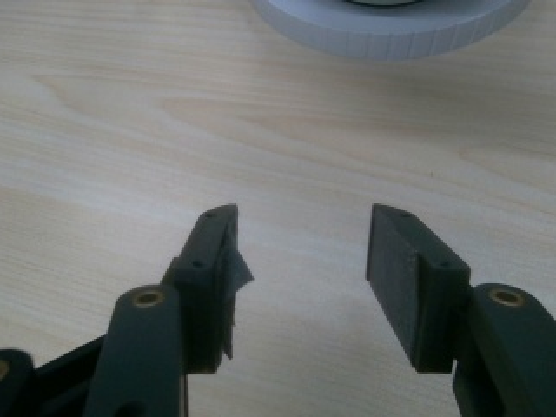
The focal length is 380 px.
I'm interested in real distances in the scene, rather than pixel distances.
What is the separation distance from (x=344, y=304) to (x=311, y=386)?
0.101 ft

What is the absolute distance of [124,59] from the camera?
21.2cm

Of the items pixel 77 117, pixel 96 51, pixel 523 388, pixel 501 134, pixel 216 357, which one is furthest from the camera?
pixel 96 51

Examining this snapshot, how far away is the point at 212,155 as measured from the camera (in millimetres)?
177

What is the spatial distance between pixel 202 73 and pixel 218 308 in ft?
0.521

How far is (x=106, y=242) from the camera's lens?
0.164 meters

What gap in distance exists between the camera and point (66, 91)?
0.207 meters

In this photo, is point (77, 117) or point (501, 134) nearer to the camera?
point (501, 134)

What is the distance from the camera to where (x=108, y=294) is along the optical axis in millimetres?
154

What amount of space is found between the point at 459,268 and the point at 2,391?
0.075 meters

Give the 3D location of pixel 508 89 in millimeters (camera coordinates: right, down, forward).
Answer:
(105, -54, 174)

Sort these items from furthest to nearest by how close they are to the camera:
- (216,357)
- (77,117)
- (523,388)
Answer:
1. (77,117)
2. (216,357)
3. (523,388)

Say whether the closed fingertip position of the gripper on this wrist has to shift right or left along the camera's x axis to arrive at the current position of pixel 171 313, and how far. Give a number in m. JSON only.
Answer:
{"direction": "left", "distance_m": 0.024}

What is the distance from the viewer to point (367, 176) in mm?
163

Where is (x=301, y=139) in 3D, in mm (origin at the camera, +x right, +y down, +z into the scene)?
(11, -32, 175)

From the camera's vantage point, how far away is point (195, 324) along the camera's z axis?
7.3 centimetres

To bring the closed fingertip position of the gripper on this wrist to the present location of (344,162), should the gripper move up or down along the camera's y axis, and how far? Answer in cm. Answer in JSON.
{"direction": "up", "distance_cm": 2.7}

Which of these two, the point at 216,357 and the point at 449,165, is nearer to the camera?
the point at 216,357

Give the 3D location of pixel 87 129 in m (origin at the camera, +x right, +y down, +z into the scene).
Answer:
(-0.099, -0.041, 0.193)

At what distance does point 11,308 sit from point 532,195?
0.718 ft

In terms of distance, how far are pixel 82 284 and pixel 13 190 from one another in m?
0.068

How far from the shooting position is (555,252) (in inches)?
5.55

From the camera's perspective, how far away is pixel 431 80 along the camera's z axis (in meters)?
0.181

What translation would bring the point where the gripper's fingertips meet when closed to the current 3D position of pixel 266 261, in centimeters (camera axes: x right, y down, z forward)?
(-1.1, 1.5, 4.0)

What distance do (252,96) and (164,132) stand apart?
4.8 cm

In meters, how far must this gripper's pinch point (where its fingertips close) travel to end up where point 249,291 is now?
0.047

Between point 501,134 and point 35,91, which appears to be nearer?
point 501,134
